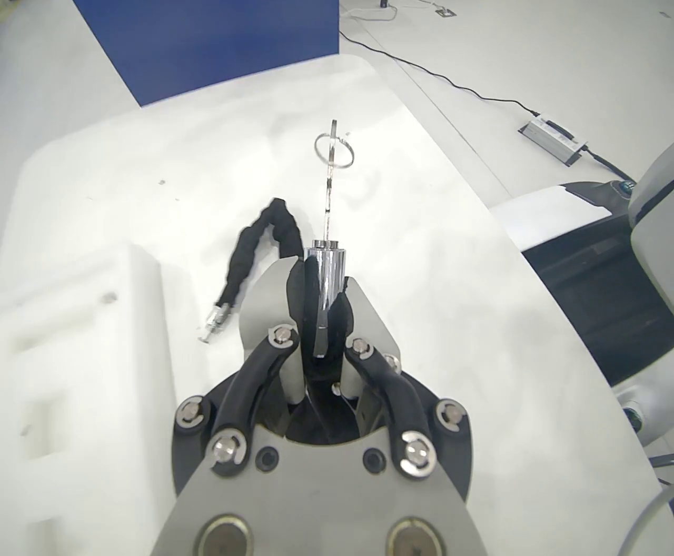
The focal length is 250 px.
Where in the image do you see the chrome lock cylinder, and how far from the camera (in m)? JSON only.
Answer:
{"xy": [327, 272], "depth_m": 0.115}

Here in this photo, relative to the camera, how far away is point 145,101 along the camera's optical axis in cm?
45.1

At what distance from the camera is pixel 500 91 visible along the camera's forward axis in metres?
1.293

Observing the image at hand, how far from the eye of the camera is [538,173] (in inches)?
41.81

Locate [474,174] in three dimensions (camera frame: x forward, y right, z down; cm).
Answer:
(107.4, 66.5, -47.7)

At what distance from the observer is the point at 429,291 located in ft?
0.795

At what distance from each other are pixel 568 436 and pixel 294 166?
1.255 ft

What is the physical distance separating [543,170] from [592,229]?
0.740m

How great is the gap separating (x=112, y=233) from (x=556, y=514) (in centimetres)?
50.5

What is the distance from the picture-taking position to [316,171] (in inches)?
12.42

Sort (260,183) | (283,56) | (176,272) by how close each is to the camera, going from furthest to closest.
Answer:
(283,56) > (260,183) > (176,272)

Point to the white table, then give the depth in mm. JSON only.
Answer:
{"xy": [447, 316], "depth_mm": 231}

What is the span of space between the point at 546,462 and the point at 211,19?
0.684 metres

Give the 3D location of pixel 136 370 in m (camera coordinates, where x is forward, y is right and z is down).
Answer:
(0.195, -0.149, 0.070)

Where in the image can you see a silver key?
(329, 179)

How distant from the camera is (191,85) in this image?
444mm

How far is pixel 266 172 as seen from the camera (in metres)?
0.320

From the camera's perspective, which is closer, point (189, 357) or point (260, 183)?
point (189, 357)

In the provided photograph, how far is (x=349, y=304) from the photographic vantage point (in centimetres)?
10.8

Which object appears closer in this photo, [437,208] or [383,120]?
[437,208]
